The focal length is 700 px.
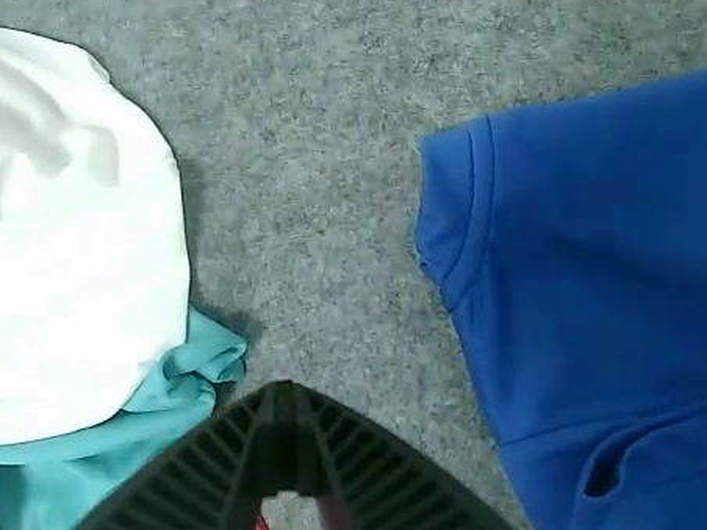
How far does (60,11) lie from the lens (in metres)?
0.325

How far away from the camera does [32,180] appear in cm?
27.0

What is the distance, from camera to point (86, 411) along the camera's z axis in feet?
0.822

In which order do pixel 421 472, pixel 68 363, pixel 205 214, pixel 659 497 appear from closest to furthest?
pixel 421 472, pixel 659 497, pixel 68 363, pixel 205 214

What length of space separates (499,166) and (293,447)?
0.517 ft

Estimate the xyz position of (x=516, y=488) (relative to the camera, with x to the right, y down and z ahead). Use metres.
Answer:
(0.054, 0.074, 0.235)

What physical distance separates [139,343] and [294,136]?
0.103 m

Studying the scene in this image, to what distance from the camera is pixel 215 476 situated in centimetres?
10.2

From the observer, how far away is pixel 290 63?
29.5 centimetres

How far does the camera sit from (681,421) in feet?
0.744

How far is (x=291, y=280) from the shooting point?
0.900 ft

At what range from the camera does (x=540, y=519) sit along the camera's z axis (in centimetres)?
23.1

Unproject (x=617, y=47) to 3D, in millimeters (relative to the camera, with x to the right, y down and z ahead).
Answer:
(98, -81, 268)

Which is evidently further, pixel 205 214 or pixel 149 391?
pixel 205 214

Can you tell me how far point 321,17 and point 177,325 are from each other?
5.54 inches

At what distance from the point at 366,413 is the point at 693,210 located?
13.2cm

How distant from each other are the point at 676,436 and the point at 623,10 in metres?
0.156

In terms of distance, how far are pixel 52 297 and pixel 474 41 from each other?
190mm

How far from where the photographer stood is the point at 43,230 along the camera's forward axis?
0.267 metres

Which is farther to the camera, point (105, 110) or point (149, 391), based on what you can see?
point (105, 110)

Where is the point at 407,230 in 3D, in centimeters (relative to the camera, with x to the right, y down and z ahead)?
(2.1, -1.3, 26.9)

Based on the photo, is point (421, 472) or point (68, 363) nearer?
point (421, 472)

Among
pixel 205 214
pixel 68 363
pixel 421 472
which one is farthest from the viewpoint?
pixel 205 214
